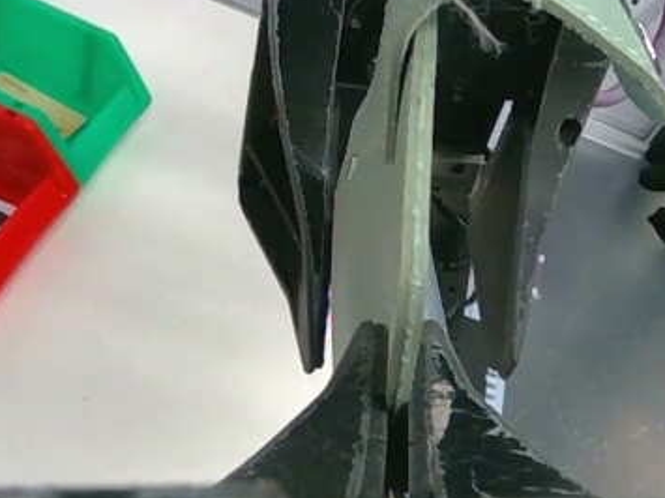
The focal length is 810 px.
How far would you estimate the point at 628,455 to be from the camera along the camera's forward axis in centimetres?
67.8

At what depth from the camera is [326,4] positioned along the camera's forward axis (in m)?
0.227

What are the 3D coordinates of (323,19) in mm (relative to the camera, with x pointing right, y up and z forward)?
(-2, 65, 228)

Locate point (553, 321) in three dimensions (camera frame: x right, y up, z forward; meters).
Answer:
(0.208, -0.067, 0.745)

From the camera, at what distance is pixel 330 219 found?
0.768 feet

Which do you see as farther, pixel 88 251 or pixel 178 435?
pixel 88 251

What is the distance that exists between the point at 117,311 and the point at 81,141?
0.138m

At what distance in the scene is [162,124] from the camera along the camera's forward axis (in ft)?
2.461

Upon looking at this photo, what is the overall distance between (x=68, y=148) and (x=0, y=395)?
0.631ft

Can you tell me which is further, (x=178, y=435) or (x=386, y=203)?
(x=178, y=435)

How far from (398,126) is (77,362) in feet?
1.636

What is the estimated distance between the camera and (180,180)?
2.356ft

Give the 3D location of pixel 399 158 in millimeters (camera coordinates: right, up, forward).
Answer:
(12, 15, 136)

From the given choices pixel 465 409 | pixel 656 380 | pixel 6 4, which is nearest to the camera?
pixel 465 409

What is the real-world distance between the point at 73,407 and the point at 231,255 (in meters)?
0.179

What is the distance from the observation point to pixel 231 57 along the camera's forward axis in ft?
2.738

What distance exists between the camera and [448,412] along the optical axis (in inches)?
3.77

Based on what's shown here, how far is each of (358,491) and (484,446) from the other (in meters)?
0.017

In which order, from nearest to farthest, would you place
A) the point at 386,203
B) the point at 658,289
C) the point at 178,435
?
the point at 386,203
the point at 178,435
the point at 658,289

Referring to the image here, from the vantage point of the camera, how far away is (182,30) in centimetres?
83.6

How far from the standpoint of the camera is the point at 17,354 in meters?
0.580

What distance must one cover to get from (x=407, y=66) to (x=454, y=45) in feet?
0.404
